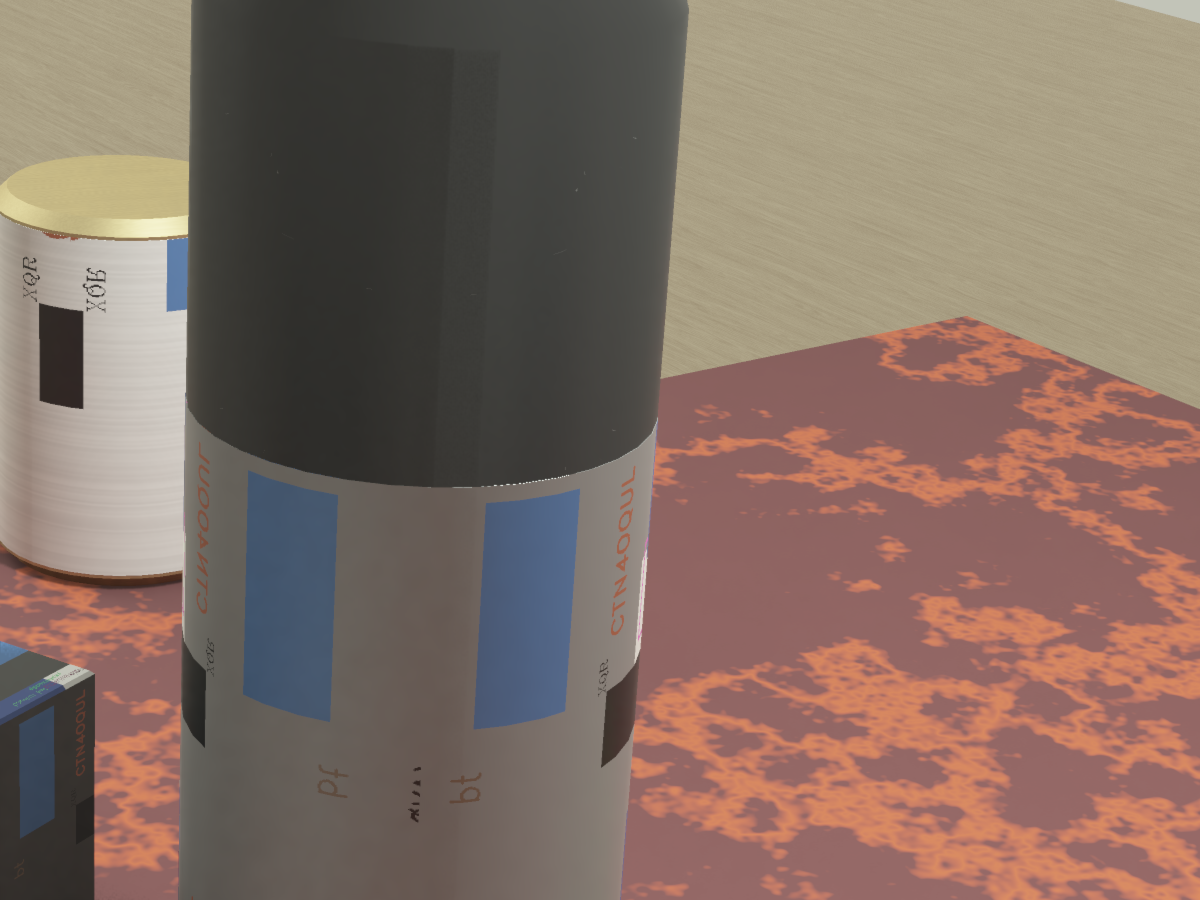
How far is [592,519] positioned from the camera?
20.11 inches

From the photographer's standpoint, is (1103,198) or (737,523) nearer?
(737,523)

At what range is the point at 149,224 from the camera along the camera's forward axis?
2.575 feet

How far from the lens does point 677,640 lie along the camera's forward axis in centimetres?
81.3

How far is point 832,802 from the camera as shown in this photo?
727mm

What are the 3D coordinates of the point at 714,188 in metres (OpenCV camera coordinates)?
(0.175, -0.399, 4.361)

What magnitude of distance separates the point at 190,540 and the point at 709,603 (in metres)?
0.330

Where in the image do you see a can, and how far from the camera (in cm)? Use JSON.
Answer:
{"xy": [94, 367], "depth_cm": 79.4}

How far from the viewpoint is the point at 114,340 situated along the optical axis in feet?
2.597

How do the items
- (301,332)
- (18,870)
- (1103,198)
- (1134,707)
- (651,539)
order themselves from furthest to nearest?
(1103,198) → (651,539) → (1134,707) → (18,870) → (301,332)

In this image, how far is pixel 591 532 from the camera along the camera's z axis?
512 mm

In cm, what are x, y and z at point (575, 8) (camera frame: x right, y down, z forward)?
(-0.4, -7.3, 47.4)

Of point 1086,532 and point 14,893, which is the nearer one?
point 14,893

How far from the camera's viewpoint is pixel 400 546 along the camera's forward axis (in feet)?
1.632

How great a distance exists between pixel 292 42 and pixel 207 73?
0.083 feet

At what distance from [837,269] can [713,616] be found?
126.24 inches

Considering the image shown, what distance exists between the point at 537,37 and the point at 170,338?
1.136 feet

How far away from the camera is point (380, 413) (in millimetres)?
489
